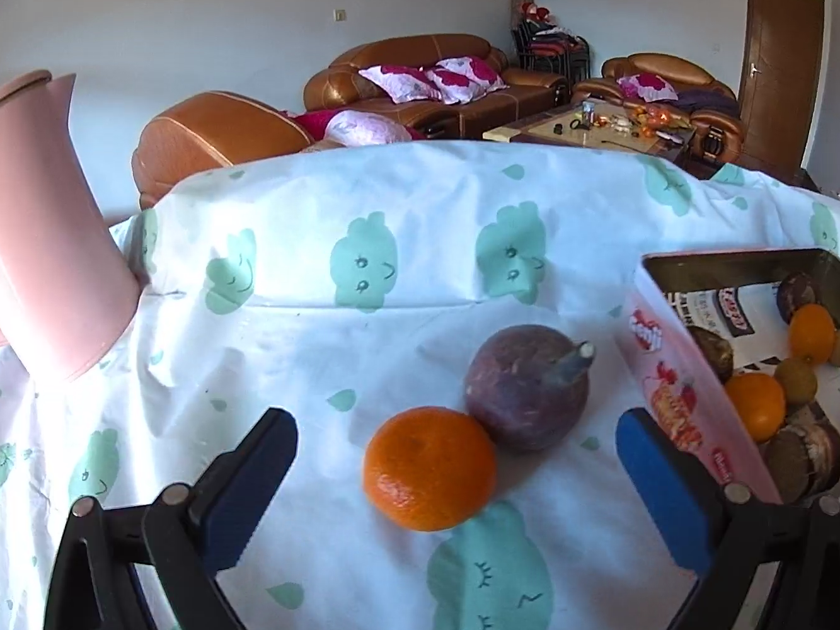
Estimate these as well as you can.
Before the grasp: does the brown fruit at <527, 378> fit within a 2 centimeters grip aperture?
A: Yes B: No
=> B
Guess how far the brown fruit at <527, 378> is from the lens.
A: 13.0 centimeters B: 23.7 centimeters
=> A
